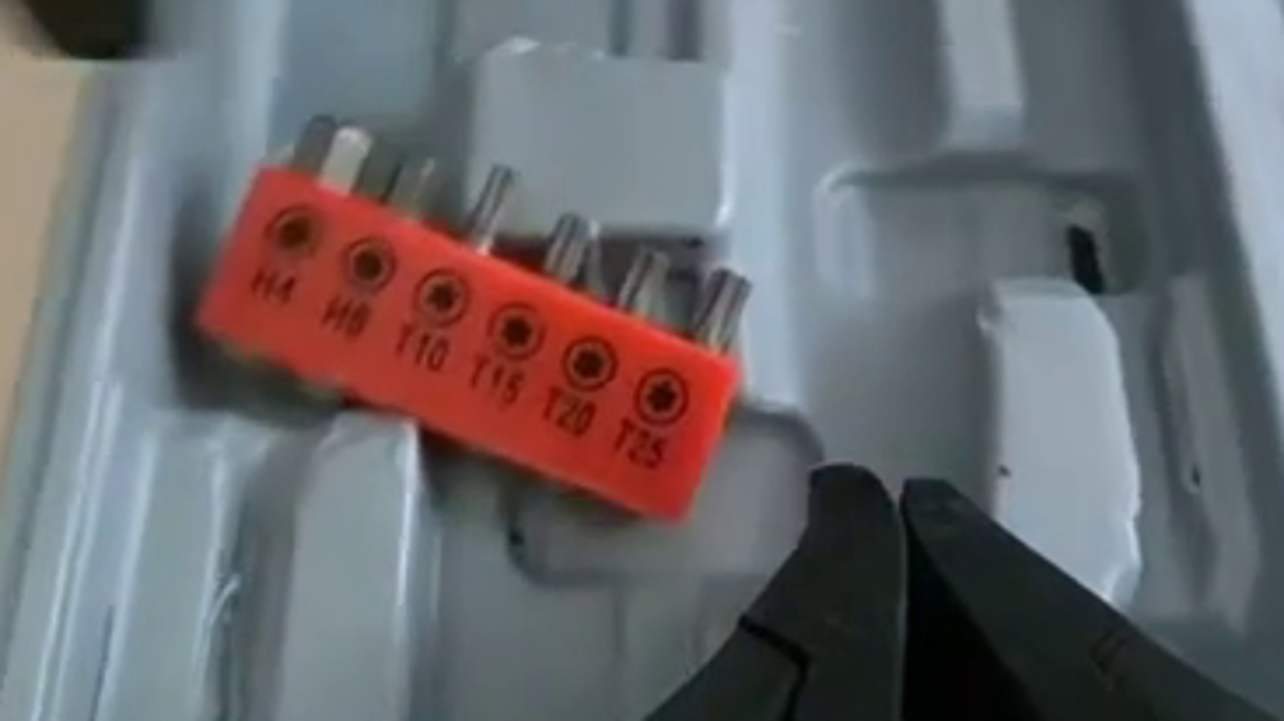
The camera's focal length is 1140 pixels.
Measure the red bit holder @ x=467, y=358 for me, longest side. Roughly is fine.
The object referred to as the red bit holder @ x=467, y=358 is roughly 2in long.

